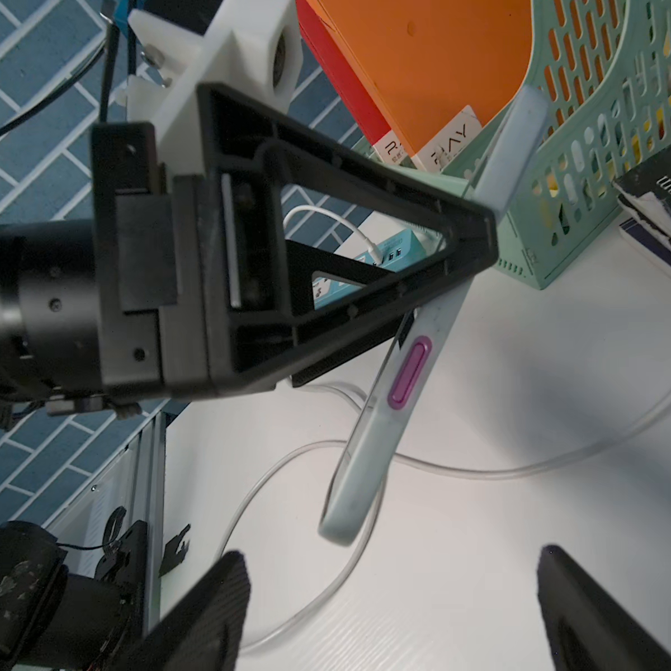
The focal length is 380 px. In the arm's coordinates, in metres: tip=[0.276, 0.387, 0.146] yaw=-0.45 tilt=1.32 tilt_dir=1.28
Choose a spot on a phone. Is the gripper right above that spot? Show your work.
Phone: pixel (398, 406)
Going straight down, the gripper lands at: (539, 659)
Offset right in the image ~ 0.009 m, ignoring height (the point only appears left of the landing spot because of the viewpoint)
Offset up in the image ~ 0.039 m
Image right, in the arm's axes = (cos(yaw), sin(yaw)) = (cos(-0.45), sin(-0.45)) = (0.900, -0.435)
Image up, in the arm's axes = (-sin(yaw), cos(yaw)) = (0.435, 0.900)
Move = offset right * image right + offset up * image up = 0.009 * (0.900, -0.435) + 0.039 * (0.435, 0.900) = (0.025, 0.031) m
New position = tip + move = (0.276, 0.387) + (0.025, 0.031) = (0.301, 0.418) m
Distance to move = sqrt(0.025**2 + 0.031**2) = 0.040 m
Lined up (within 0.02 m)? 0.040 >= 0.02, so no
